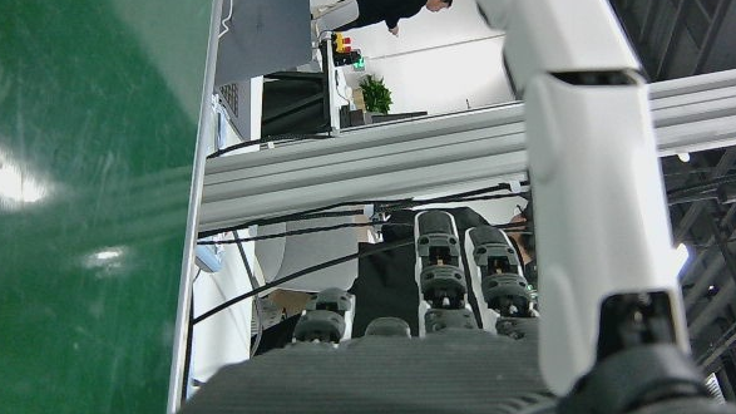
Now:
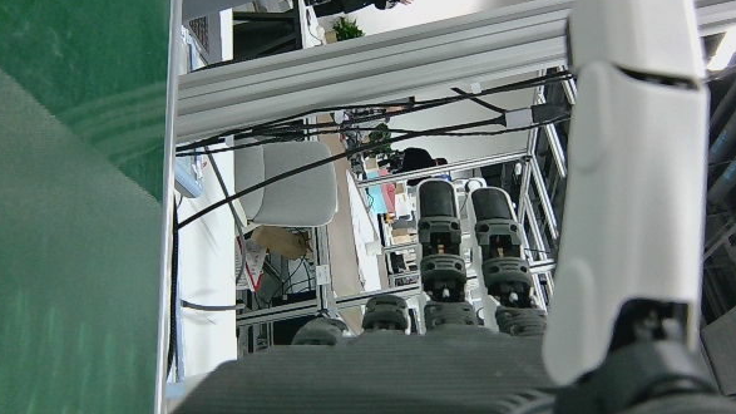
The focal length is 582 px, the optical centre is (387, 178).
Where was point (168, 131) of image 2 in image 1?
[183, 240]
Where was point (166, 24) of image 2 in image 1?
[189, 123]
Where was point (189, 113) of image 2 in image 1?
[213, 201]
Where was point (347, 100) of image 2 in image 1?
[375, 195]
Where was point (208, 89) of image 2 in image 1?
[231, 176]
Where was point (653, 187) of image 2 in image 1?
moved
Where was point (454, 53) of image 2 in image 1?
[489, 150]
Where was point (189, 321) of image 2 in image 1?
hidden
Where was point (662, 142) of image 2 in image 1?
moved
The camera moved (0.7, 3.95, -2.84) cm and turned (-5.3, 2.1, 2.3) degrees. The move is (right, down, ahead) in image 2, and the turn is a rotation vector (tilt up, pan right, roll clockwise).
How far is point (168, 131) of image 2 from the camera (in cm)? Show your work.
Match in image 1: (183, 240)
Lens distortion: small
With the camera's turn undone = (183, 240) rotated by (5.3, -2.1, -2.3) degrees = (162, 195)
Shift in y = 195 − 131 = 64 px
Pixels from centre = 195 − 178 = 17 px
Depth = (focal length × move down − pixels from centre × move ahead) ÷ shift = (582 × 3.95 − 17 × (-2.84)) ÷ 64 = (2298.9 − (-48.28)) ÷ 64 = 2347.18 ÷ 64 = 36.7 cm
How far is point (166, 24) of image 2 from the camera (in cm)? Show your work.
Match in image 1: (189, 123)
Lens distortion: small
With the camera's turn undone = (189, 123) rotated by (5.3, -2.1, -2.3) degrees = (159, 76)
Shift in y = 76 − 24 = 52 px
Pixels from centre = 76 − 178 = -102 px
Depth = (focal length × move down − pixels from centre × move ahead) ÷ shift = (582 × 3.95 − (-102) × (-2.84)) ÷ 52 = (2298.9 − 289.68) ÷ 52 = 2009.22 ÷ 52 = 38.6 cm
